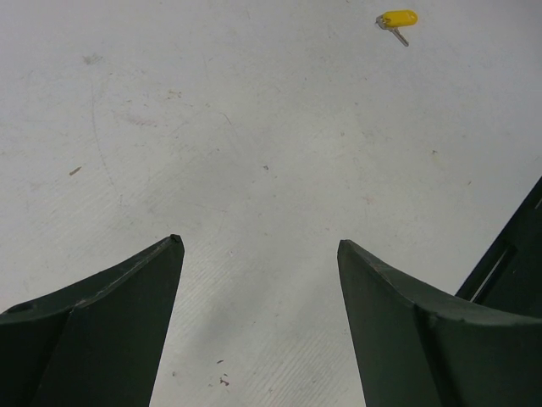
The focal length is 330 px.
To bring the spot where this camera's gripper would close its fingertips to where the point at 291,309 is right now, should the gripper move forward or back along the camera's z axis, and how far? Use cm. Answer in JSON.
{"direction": "forward", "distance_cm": 15.3}

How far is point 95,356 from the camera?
3.10 inches

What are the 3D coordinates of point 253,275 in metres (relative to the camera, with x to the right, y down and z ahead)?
(-0.014, 0.062, 0.308)

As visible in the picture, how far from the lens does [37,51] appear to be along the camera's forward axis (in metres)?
0.35

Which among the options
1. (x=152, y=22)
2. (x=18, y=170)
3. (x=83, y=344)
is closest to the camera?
(x=83, y=344)

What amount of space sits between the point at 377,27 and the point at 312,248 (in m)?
0.29

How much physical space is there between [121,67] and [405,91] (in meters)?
0.32

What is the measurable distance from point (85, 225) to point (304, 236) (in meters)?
0.20

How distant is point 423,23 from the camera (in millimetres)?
422

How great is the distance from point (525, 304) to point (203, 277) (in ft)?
1.04

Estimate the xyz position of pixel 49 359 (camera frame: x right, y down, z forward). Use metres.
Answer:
(-0.042, 0.029, 0.063)

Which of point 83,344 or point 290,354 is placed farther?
point 290,354

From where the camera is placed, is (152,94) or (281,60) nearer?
(152,94)

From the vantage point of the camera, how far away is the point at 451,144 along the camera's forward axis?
1.225 feet

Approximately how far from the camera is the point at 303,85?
0.38 meters

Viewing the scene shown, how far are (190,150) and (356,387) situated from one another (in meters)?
0.27

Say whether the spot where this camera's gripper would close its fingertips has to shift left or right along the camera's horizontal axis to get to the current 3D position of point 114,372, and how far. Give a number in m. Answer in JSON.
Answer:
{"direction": "left", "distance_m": 0.036}

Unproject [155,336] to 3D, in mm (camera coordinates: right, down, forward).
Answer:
(-40, 46, 118)

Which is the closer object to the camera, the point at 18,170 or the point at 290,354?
the point at 290,354

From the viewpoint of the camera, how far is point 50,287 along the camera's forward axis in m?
0.29

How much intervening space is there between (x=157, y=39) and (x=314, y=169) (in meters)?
0.23

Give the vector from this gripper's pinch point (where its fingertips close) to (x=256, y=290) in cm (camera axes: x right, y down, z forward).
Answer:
(-0.7, 5.9, 15.4)

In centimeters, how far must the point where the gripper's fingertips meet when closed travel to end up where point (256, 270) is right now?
16.5

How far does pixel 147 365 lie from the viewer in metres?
0.11

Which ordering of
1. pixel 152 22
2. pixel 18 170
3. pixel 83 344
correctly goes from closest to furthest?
pixel 83 344 → pixel 18 170 → pixel 152 22

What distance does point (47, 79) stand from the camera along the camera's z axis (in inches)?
13.49

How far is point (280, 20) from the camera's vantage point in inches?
15.68
